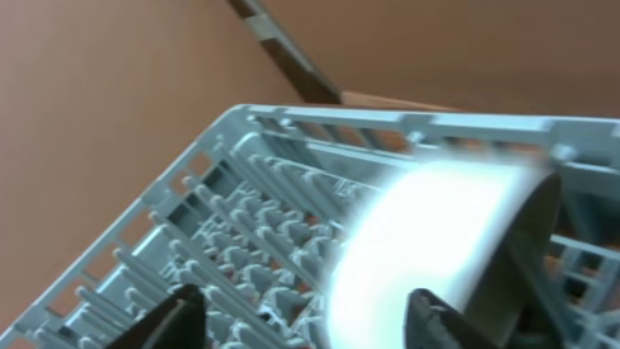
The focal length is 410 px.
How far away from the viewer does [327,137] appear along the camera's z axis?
37.9cm

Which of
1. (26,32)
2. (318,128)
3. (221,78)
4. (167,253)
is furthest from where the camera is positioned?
(221,78)

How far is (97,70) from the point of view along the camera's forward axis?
1.973 ft

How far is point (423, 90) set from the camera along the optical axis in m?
0.454

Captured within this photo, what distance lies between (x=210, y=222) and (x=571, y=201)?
1.282 feet

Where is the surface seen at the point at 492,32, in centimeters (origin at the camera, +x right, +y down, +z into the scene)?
(13.8, -10.8, 30.9)

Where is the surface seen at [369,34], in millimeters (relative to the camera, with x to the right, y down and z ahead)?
(65, -154, 449)

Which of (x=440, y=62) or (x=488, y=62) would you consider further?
(x=440, y=62)

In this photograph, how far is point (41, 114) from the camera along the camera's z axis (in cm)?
57.3

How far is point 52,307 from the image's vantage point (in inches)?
18.10

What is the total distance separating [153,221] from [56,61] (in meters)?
0.286

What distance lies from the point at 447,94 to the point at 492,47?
0.331ft

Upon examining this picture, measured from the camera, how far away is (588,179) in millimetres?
188

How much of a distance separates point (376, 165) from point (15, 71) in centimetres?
52.4

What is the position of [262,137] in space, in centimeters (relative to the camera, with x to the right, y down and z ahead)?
(-6.0, -4.7, 51.8)

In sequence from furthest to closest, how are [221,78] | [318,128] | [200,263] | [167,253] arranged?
1. [221,78]
2. [167,253]
3. [200,263]
4. [318,128]

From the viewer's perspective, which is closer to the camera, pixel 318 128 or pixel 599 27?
pixel 599 27

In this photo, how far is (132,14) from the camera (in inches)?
24.21

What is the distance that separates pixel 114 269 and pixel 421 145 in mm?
393

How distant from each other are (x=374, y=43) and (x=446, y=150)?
24.2 cm

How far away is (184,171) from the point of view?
509mm

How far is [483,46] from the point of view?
0.327 metres

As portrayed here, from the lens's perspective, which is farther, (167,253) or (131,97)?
(131,97)
